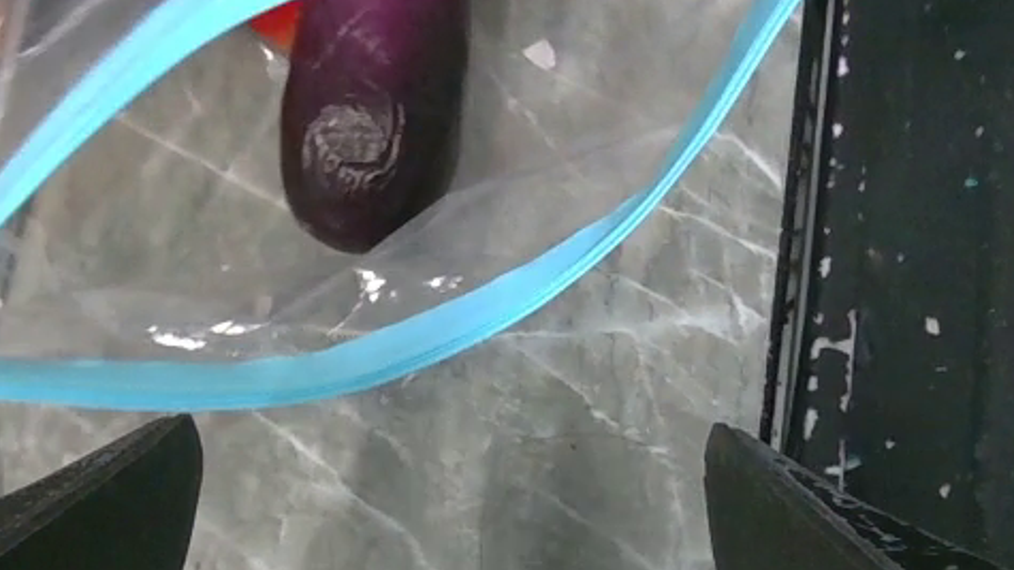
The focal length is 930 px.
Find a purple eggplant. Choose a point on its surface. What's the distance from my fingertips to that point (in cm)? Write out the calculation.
Where the fingertips would meet: pixel (450, 445), depth: about 14.9 cm
Purple eggplant: pixel (372, 97), depth: about 21.4 cm
Ahead = object depth - fingertip depth = 21.4 - 14.9 = 6.5 cm
Right of the fingertips: about -2.1 cm
Down from the fingertips: about -7.3 cm
Distance = sqrt(ahead^2 + right^2 + down^2) = sqrt(6.5^2 + (-2.1)^2 + (-7.3)^2) = 10.0 cm
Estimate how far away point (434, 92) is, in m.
0.22
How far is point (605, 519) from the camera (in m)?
0.22
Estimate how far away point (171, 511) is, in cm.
13.6
